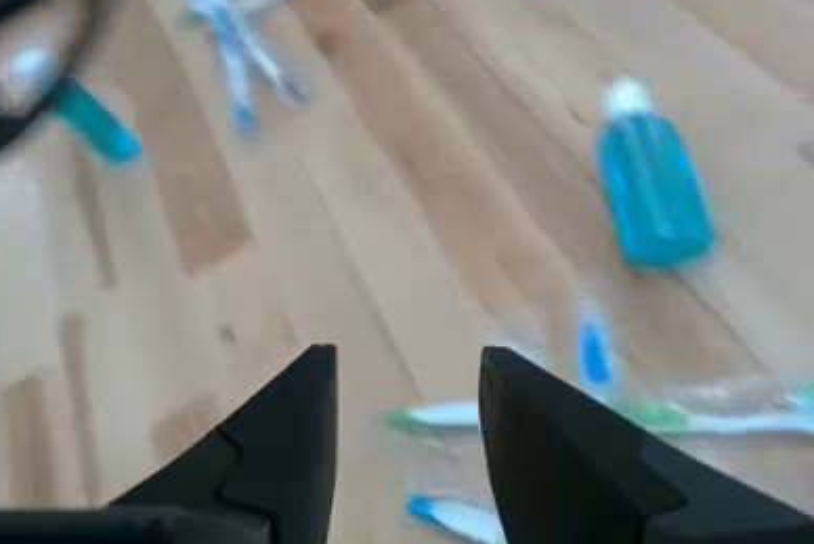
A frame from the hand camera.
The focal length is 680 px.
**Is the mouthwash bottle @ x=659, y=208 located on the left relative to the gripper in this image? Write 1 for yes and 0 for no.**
0

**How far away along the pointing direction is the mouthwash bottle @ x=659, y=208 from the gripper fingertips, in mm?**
about 183mm

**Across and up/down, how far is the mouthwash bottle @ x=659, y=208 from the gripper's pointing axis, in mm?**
123mm right, 26mm down

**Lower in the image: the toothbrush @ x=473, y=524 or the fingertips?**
the toothbrush @ x=473, y=524

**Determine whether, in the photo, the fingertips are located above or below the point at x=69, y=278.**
below

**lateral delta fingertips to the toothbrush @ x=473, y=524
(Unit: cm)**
4.0cm right

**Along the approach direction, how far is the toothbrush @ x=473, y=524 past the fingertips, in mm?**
about 119mm

